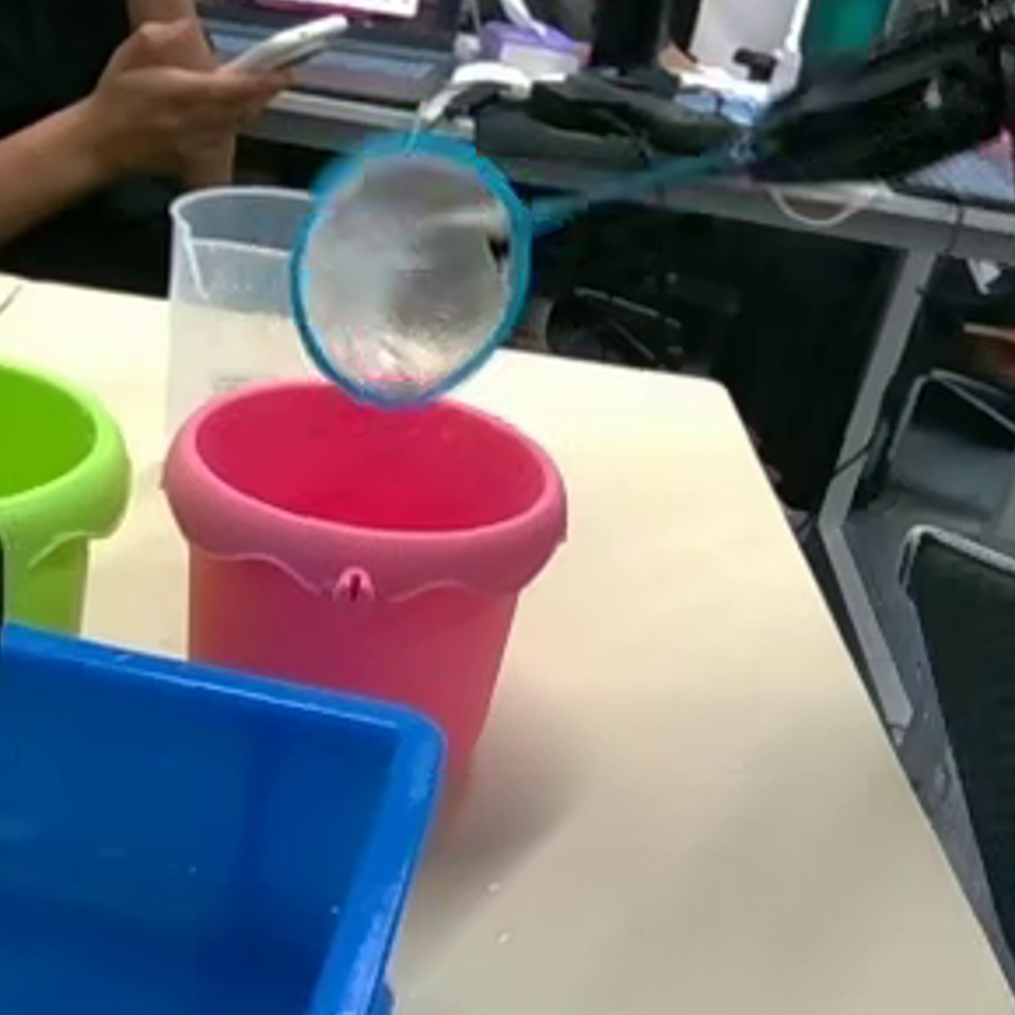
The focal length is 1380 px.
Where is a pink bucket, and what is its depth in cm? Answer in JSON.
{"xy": [369, 544], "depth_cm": 34.4}
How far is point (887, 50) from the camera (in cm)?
38.2
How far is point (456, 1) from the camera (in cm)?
151.2
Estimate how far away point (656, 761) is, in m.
0.442
